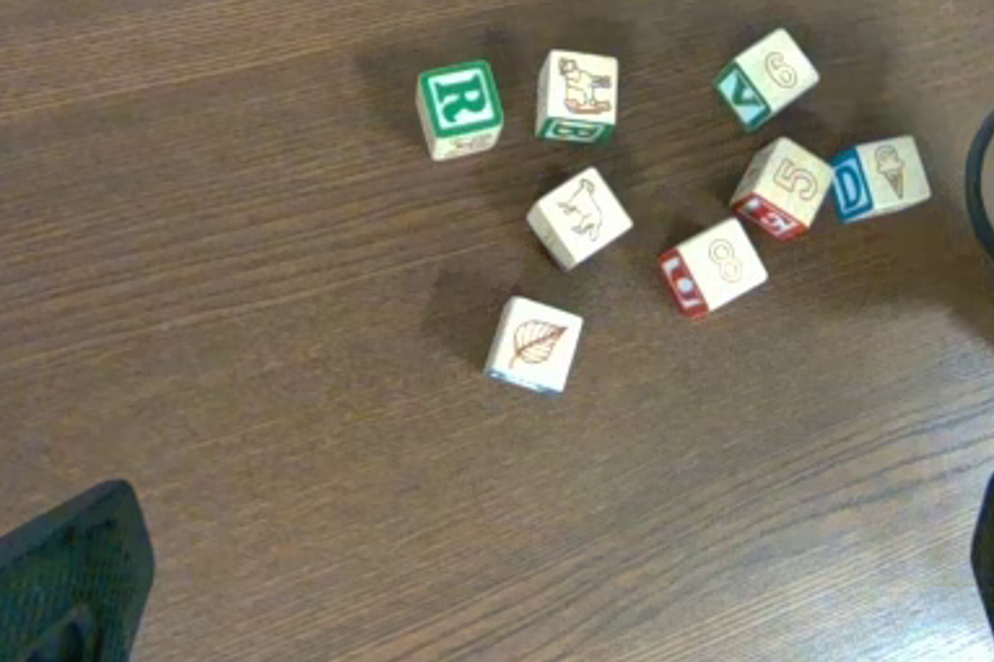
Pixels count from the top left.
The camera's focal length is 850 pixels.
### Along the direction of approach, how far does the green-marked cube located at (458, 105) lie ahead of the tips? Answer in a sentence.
In the pointing direction, the distance still to close between the jaws and the green-marked cube located at (458, 105) is 26.3 cm.

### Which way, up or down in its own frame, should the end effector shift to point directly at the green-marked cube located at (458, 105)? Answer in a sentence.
In the gripper's own frame, pointing straight at the green-marked cube located at (458, 105) requires the gripper to move down.

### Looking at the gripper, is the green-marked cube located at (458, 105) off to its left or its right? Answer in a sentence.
Horizontally, the green-marked cube located at (458, 105) is offset from the gripper to the left.

